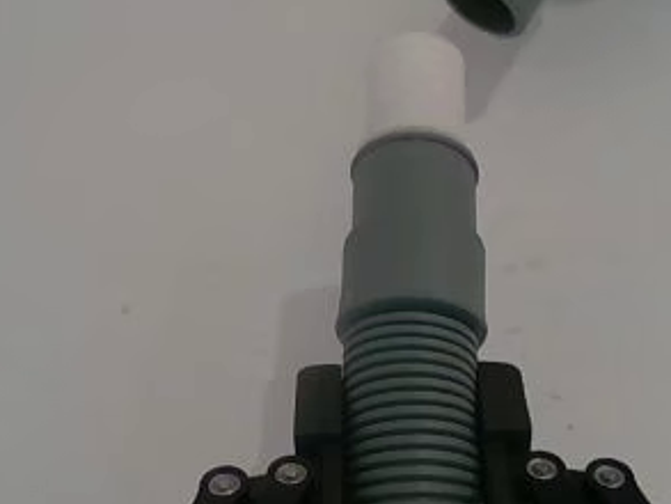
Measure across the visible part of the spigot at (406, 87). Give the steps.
True size ≈ 1.8 cm
Endpoints: (369, 87), (463, 87)
Size in pixels = 463 - 369 = 94 px
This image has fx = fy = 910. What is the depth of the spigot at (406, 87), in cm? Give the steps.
Depth = focal length × true size / size in pixels = 910 × 1.8 / 94 = 17.4 cm
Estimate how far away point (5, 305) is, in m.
0.245
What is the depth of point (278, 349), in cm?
22.7
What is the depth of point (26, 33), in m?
0.301
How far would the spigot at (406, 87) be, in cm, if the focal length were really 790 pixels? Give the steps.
Depth = focal length × true size / size in pixels = 790 × 1.8 / 94 = 15.1 cm
